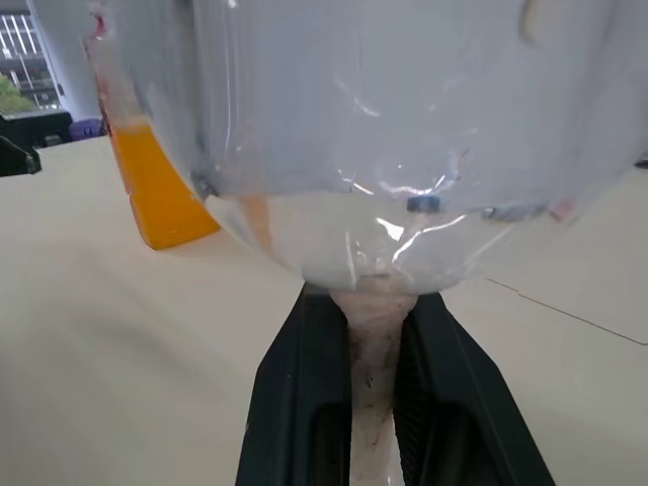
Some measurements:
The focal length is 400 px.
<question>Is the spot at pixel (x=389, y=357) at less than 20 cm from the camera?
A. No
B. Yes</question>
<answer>B</answer>
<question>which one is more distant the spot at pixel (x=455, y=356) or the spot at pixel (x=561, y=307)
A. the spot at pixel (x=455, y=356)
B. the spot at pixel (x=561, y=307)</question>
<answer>B</answer>
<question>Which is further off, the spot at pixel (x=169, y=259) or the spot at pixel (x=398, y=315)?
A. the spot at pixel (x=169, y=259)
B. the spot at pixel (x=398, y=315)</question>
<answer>A</answer>
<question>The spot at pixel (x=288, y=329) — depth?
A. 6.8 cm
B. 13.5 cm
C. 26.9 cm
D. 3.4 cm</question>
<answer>A</answer>
